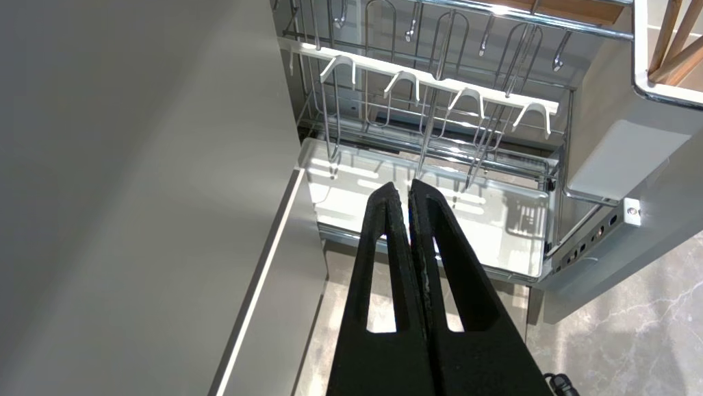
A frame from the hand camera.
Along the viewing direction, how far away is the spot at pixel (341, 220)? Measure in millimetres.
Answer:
698 mm
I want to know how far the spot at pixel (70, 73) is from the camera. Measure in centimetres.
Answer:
15.3 cm
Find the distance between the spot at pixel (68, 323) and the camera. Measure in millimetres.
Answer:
177 mm
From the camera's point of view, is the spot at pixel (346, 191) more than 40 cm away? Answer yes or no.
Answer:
yes
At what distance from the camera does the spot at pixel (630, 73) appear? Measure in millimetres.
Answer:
363 mm
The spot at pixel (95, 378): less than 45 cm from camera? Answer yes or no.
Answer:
yes
